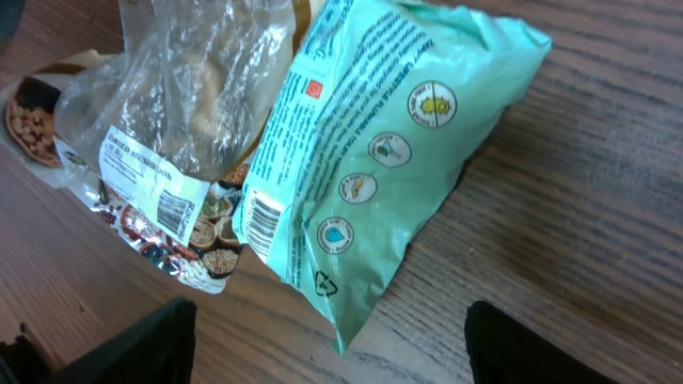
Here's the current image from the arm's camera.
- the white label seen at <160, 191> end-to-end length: 2 inches
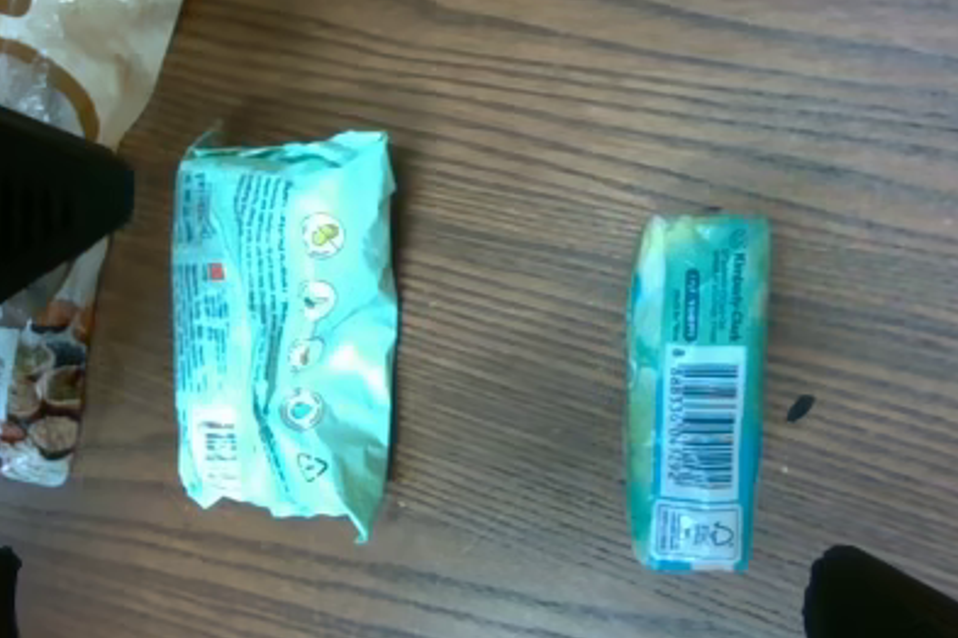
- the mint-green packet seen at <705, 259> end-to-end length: 3 inches
